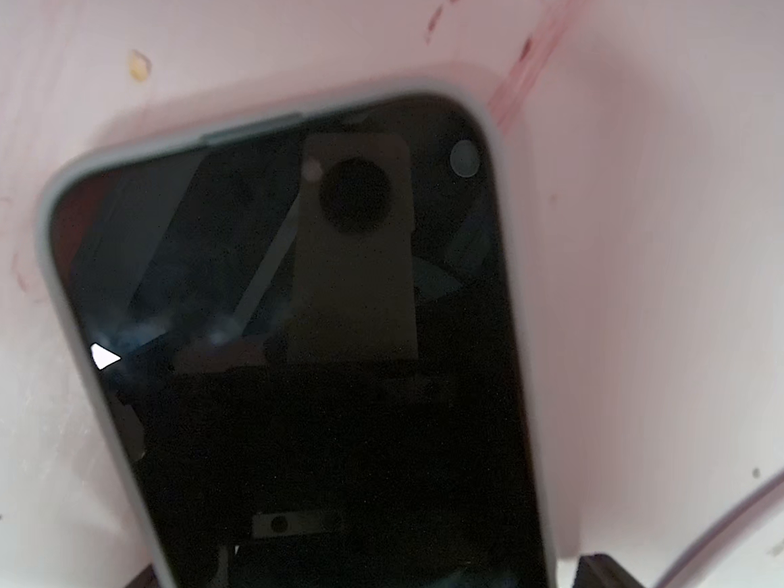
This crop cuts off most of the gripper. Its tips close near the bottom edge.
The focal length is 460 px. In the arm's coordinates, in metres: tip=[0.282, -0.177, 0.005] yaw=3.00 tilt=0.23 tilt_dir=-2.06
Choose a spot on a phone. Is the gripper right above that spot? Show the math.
Phone: pixel (273, 260)
Where the gripper would land: (380, 573)
Offset right in the picture ~ -0.019 m
Offset up in the picture ~ 0.062 m
Picture right, in the arm's axes = (cos(yaw), sin(yaw)) = (cos(3.00), sin(3.00)) = (-0.990, 0.141)
Picture up, in the arm's axes = (-sin(yaw), cos(yaw)) = (-0.141, -0.990)
Move = offset right * picture right + offset up * picture up = -0.019 * (-0.990, 0.141) + 0.062 * (-0.141, -0.990) = (0.010, -0.064) m
Goal = tip + move = (0.282, -0.177) + (0.010, -0.064) = (0.292, -0.241) m
Length of the move = sqrt(0.010**2 + (-0.064)**2) = 0.065 m
Lined up (within 0.02 m)? 0.065 >= 0.02, so no
